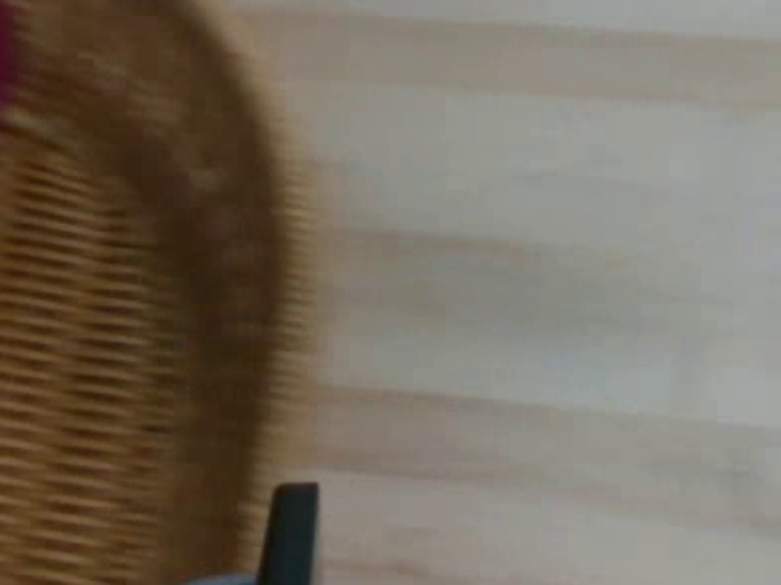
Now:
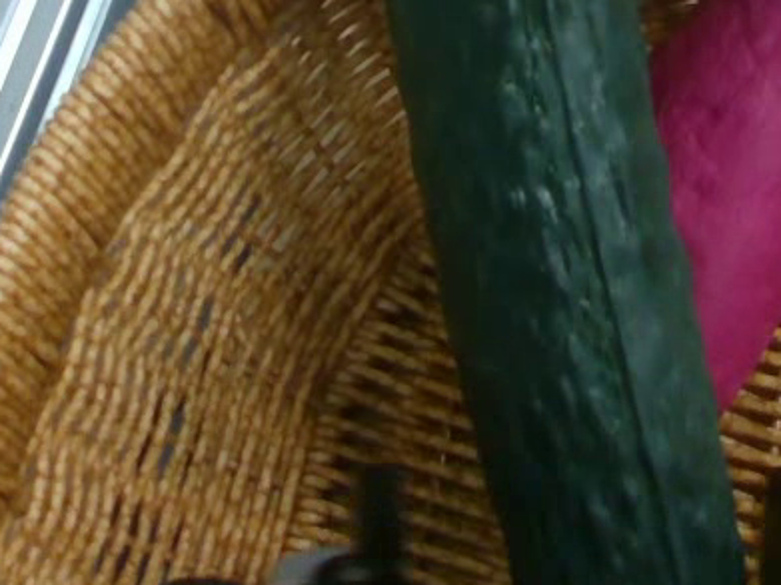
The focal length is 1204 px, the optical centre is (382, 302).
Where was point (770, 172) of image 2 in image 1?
out of view
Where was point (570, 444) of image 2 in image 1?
out of view
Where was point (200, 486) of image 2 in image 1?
out of view
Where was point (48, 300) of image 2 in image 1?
out of view
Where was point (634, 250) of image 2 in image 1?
out of view
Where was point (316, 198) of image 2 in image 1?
out of view
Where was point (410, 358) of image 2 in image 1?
out of view
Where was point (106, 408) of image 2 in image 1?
out of view
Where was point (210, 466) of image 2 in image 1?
out of view
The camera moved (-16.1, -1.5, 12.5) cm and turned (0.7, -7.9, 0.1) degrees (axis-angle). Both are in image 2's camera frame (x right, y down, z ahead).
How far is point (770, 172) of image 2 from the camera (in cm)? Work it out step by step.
In image 1: out of view, so can't triangulate
Depth ~ 21.0 cm
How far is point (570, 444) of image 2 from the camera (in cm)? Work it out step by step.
In image 1: out of view, so can't triangulate
Depth ~ 17.8 cm
